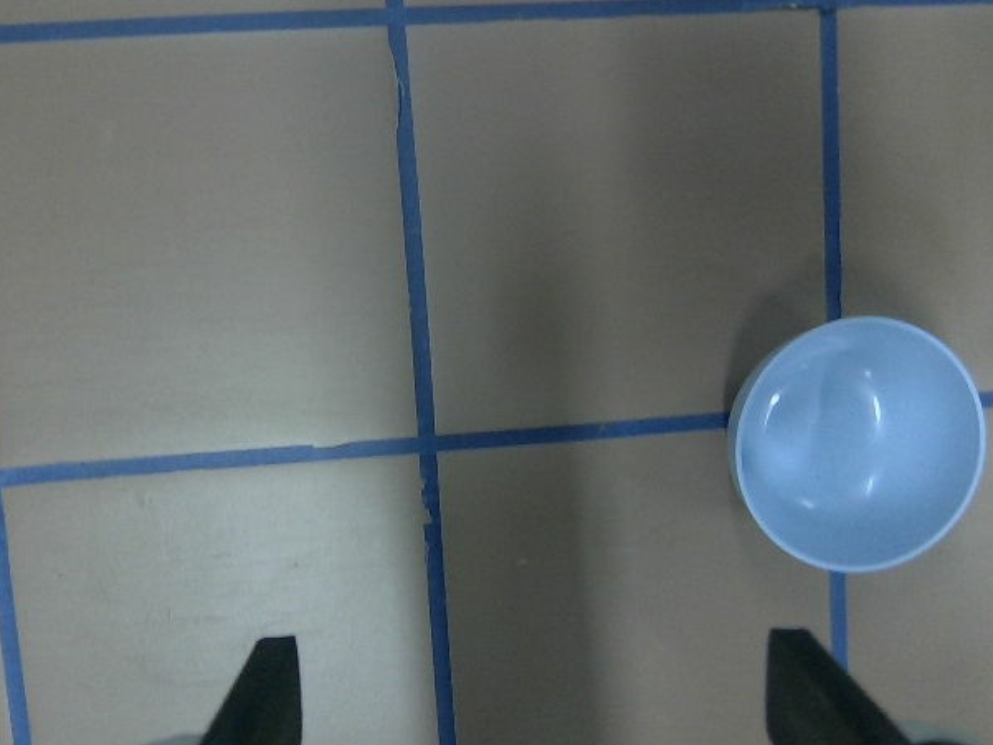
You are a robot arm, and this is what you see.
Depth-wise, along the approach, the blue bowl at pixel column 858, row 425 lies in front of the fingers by 291 mm.
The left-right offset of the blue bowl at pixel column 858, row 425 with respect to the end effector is 213 mm to the right.
